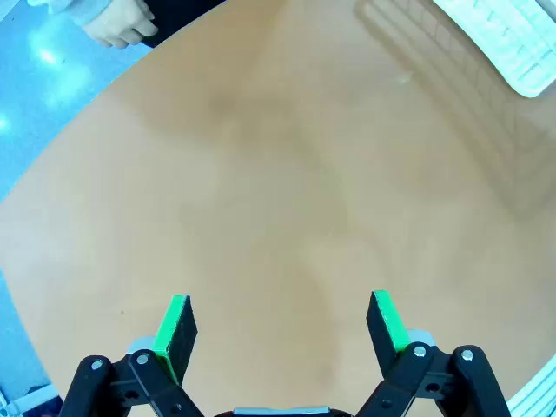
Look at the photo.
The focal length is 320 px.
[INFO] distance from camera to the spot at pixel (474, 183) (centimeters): 28.3
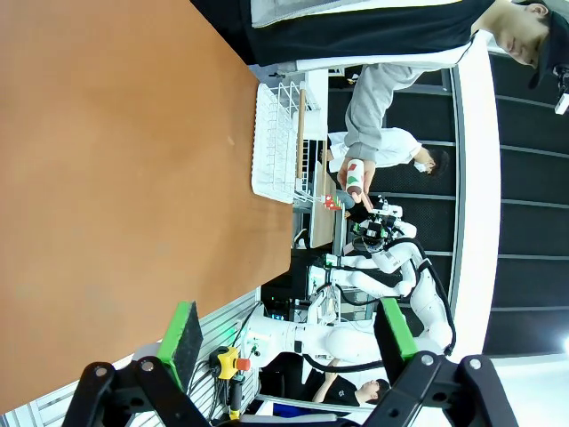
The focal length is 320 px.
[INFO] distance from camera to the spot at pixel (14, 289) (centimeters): 22.9
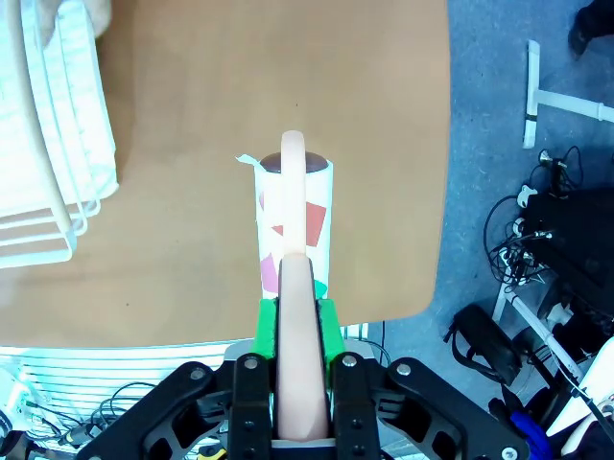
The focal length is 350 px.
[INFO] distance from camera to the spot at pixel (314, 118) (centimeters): 38.6
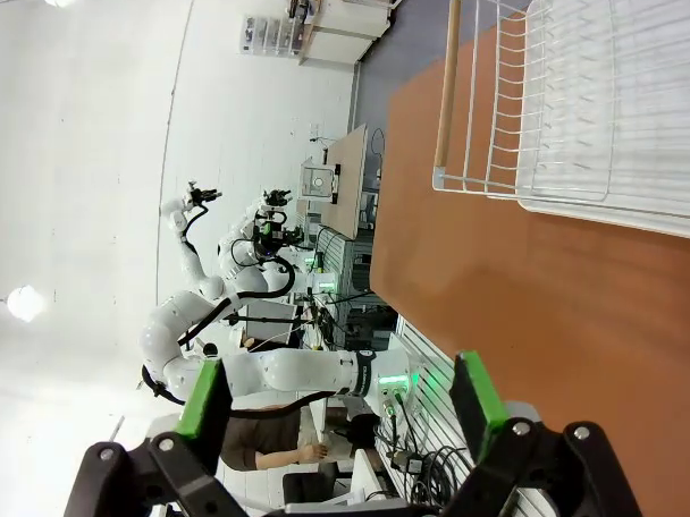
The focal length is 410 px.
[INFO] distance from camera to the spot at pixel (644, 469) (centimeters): 28.0
